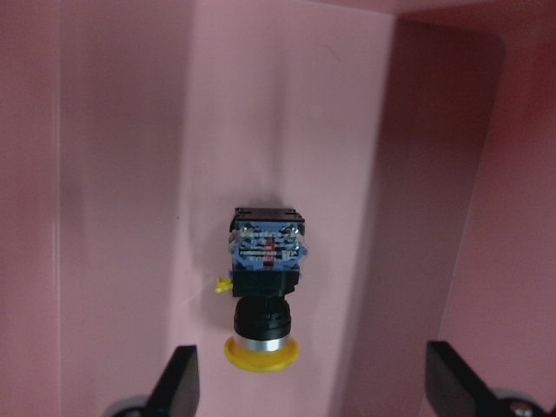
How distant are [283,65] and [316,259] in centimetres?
10.3

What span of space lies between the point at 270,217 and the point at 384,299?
9.2 centimetres

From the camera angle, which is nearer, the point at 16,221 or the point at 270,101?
the point at 16,221

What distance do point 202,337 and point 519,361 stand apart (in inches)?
6.33

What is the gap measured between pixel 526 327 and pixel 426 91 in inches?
4.87

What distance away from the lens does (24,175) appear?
0.164 metres

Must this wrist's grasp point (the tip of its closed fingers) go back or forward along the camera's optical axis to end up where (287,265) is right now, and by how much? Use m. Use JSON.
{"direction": "forward", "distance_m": 0.031}

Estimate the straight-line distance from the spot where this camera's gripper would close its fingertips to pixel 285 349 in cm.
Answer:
4.5

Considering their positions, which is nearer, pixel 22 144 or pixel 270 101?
pixel 22 144

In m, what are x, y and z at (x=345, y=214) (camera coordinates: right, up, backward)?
(0.036, -0.002, -0.219)

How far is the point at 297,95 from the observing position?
20.1 cm

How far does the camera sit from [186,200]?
0.206 m

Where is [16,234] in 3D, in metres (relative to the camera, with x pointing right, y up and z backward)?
(-0.107, -0.010, -0.163)

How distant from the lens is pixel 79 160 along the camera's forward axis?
19.2cm

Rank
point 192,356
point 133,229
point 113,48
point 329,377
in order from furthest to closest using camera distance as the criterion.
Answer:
1. point 329,377
2. point 133,229
3. point 113,48
4. point 192,356

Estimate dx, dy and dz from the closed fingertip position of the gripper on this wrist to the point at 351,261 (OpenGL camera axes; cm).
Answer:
(2.8, 2.9, -6.6)

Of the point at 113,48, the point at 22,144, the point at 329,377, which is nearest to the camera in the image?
the point at 22,144

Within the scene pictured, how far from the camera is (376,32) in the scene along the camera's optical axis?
0.197 metres

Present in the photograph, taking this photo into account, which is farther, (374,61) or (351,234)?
(351,234)

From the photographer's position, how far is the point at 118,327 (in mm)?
217

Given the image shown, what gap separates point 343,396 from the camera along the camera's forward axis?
24.8 cm

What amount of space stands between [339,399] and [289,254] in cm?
11.7

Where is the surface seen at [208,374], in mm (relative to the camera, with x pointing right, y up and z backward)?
(-41, -95, -233)

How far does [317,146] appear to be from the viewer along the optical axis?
0.208m

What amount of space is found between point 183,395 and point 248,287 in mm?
70

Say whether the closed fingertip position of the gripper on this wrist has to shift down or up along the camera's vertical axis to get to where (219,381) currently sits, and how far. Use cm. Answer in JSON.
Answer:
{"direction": "down", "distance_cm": 4.3}

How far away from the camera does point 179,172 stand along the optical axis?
0.663 feet
